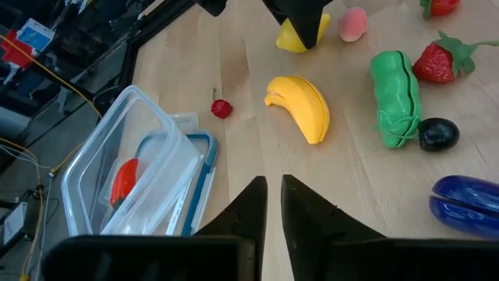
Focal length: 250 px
Input: If the image is cropped to the columns between its right edge and the green pod's center, is the red pepper at (125, 179)'s center inside the crop?
Output: no
Input: Shifting my gaze from the banana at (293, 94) to the strawberry at (444, 61) in this shot, do my eyes move left or right?
Output: right
Input: If the arm picks up the banana and sets it down on the green pod, is its sideways motion in the image rightward?
Output: yes
Input: To crop the red pepper at (125, 179) out of the photo while keeping the green pod, which edge should you trim from: top or bottom?
Output: bottom
Input: Ranking the objects by how close they appear to the image's bottom edge, closest first, does the green pod rank above the red pepper at (125, 179)?
Output: no
